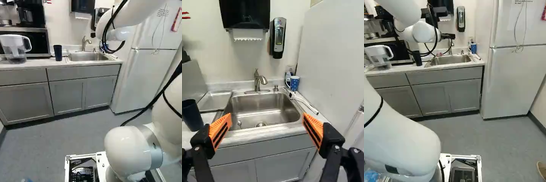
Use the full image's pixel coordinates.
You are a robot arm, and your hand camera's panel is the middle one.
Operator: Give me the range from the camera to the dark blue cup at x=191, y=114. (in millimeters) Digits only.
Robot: 423
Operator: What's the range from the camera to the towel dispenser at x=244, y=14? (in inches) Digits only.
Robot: 19
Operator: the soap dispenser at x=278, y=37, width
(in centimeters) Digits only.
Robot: 12
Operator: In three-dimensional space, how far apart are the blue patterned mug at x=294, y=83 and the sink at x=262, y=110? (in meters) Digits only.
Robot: 0.39
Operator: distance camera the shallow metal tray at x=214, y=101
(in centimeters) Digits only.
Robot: 72
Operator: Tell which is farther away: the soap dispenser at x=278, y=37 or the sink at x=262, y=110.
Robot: sink
